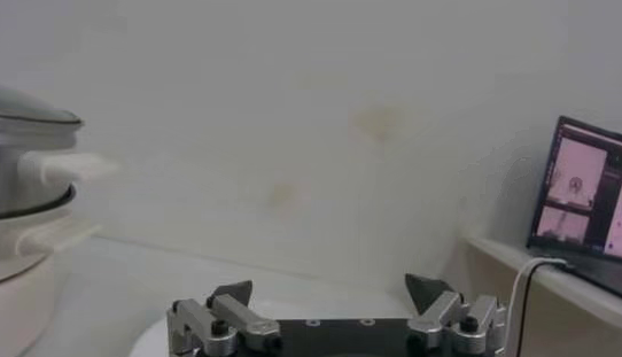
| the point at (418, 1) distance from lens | 715 mm |
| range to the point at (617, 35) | 794 mm |
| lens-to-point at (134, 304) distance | 480 mm |
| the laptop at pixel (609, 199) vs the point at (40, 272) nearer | The point at (40, 272) |
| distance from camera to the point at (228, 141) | 689 mm |
